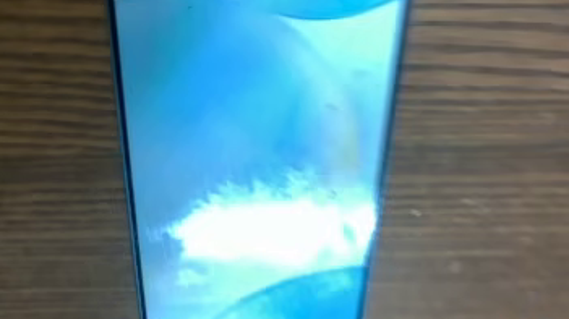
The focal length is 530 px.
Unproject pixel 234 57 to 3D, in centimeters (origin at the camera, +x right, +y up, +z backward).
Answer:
(-1.3, 2.6, -13.3)

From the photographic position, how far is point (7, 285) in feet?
0.557

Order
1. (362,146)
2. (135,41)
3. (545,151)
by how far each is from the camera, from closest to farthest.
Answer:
(135,41)
(362,146)
(545,151)

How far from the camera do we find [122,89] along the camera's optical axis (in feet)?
0.443

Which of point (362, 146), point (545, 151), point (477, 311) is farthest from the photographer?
point (477, 311)

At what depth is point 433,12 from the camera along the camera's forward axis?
146 millimetres

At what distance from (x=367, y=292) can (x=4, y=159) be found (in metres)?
0.128

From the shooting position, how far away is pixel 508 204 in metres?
0.178

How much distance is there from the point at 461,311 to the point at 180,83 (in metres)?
0.134

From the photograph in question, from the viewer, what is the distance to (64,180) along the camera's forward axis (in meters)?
0.155

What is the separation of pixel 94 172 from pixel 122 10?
0.053 meters

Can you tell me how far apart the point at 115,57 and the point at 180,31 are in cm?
1.8

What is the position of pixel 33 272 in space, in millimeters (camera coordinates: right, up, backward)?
(-84, -38, -169)

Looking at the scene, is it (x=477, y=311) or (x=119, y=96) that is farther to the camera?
(x=477, y=311)

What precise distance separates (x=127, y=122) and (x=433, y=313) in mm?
131

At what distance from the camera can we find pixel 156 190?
0.148 m

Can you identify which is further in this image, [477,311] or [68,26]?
[477,311]

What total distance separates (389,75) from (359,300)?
0.076 meters

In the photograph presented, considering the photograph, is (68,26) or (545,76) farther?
(545,76)

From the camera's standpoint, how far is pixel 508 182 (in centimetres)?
17.4

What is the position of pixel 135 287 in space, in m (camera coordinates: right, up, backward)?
(-0.051, -0.044, -0.176)

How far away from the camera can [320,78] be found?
139 mm

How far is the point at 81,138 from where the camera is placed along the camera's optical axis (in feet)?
0.491
